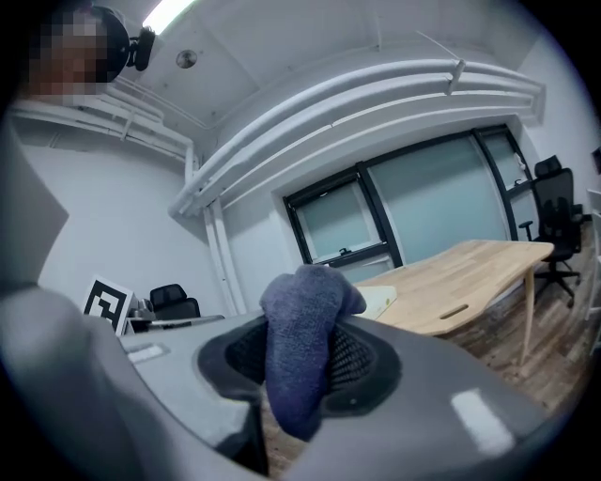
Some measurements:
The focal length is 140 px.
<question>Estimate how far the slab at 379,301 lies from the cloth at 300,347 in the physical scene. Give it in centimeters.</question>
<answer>62.2 centimeters</answer>
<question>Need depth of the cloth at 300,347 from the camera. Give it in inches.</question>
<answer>2.4 inches</answer>
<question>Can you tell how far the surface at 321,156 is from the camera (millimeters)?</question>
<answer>1216 millimeters</answer>
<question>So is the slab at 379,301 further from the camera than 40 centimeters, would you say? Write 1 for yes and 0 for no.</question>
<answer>1</answer>
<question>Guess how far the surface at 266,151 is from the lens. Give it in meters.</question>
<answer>1.070 meters</answer>
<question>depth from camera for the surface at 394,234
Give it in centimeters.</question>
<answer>129.4 centimeters</answer>
